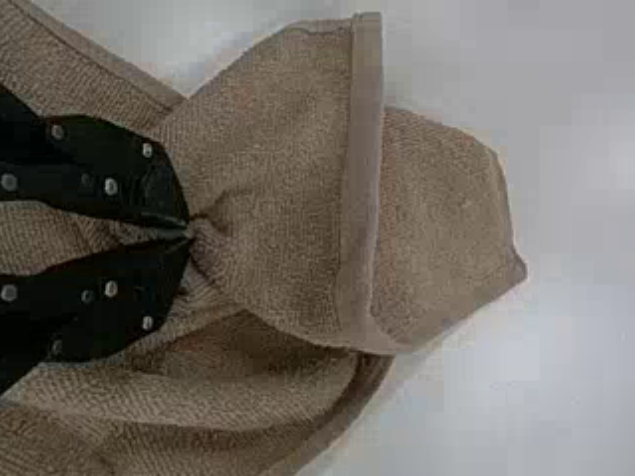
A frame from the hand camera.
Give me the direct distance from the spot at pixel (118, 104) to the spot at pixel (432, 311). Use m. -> I get 0.19 metres.
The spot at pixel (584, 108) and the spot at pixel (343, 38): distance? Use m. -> About 0.21 metres, straight-line.
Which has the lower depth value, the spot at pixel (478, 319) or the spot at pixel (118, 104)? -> The spot at pixel (118, 104) is nearer the lens.
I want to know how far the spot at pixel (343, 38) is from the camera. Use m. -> Somewhere near 0.23 metres.
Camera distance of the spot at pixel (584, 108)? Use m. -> It's about 0.32 metres away.
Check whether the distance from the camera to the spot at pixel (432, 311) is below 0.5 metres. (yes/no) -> yes
